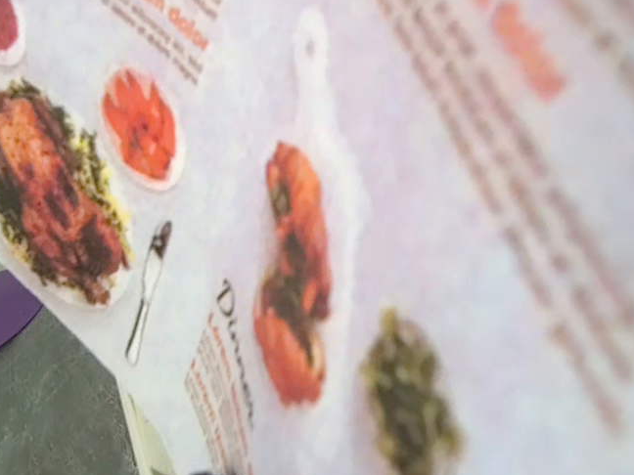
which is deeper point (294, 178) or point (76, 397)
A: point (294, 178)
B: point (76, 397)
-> B: point (76, 397)
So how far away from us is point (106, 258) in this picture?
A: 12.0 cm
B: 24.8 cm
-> A: 12.0 cm
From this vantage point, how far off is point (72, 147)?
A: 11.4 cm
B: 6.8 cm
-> A: 11.4 cm
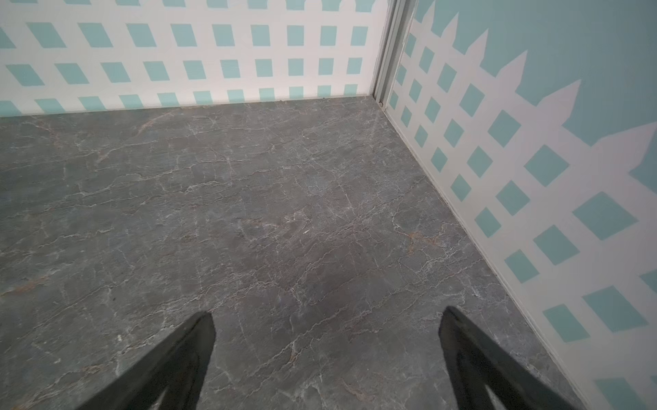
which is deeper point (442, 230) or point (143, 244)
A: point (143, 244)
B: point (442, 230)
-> B: point (442, 230)
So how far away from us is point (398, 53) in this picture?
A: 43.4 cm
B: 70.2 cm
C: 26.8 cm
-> A: 43.4 cm
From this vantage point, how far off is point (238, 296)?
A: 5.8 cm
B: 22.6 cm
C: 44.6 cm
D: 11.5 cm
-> B: 22.6 cm
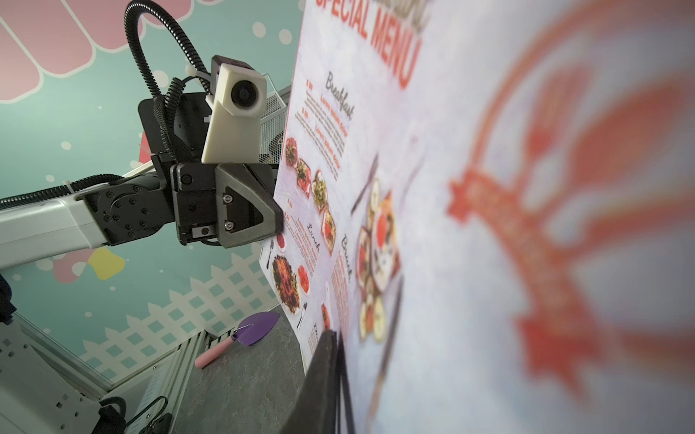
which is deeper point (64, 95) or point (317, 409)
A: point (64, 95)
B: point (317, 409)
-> A: point (64, 95)
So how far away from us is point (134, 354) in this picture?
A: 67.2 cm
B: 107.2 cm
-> A: 67.2 cm
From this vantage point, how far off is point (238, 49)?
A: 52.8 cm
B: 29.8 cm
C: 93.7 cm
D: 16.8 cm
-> A: 52.8 cm
